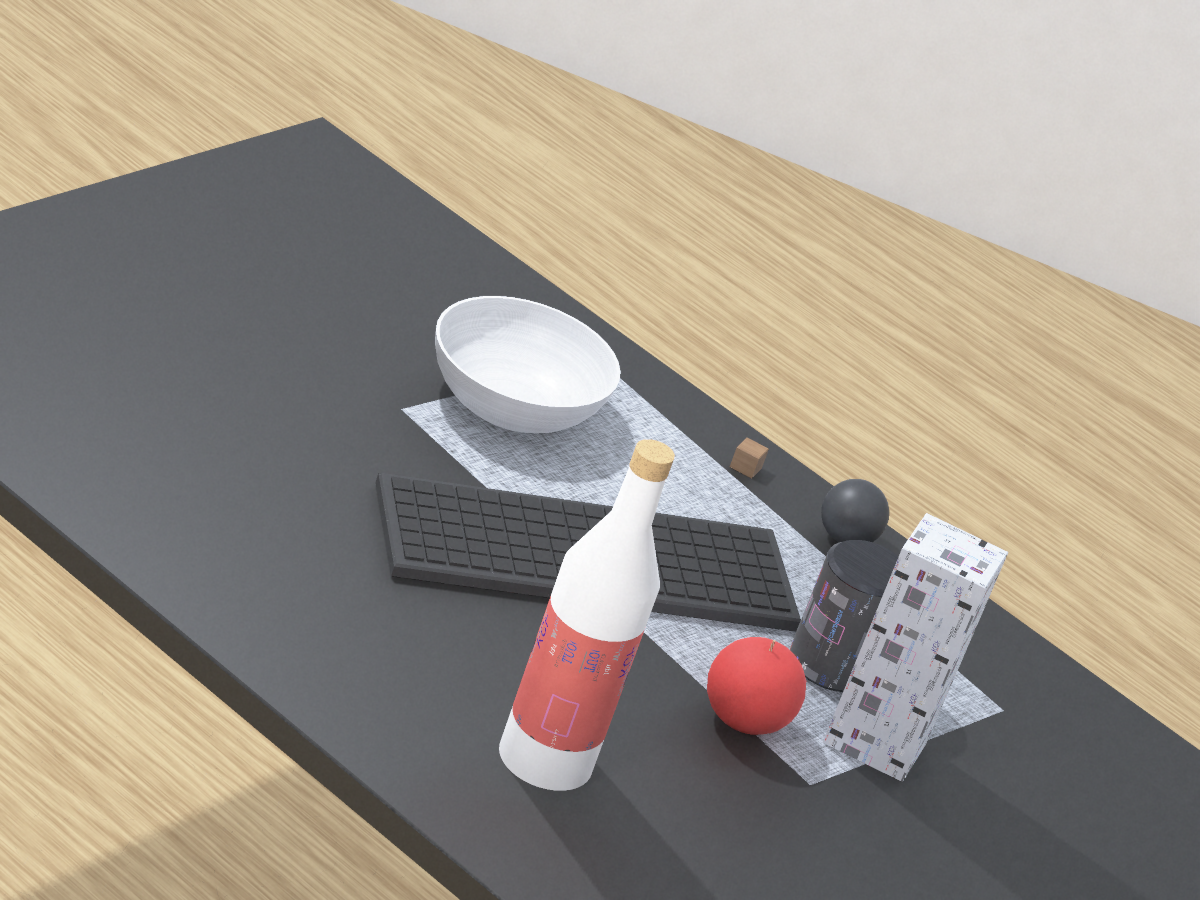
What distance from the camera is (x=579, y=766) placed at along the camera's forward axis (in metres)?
2.792

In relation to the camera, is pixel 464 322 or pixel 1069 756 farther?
pixel 464 322

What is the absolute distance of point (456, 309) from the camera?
3227 millimetres

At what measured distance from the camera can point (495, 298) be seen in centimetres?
325.4

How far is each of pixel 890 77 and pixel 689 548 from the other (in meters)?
2.604

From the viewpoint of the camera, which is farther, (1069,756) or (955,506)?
(955,506)

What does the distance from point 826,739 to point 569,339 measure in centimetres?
51.2

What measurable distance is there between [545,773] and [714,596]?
1.042 ft

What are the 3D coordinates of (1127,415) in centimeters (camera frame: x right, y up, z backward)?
(78.1, 5.1, -534.4)

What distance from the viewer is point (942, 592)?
284.2cm

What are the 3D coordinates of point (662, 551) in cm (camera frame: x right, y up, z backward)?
(5.3, -8.7, -307.8)

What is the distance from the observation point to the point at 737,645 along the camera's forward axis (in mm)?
2908

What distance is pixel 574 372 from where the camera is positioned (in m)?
3.259

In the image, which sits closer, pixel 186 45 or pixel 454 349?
pixel 454 349

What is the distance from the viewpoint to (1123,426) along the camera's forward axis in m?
5.314

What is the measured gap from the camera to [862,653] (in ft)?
9.498

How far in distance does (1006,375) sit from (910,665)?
8.194 ft

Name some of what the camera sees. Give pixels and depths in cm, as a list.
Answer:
- keyboard (545, 529): 305.5 cm
- box (914, 646): 287.4 cm
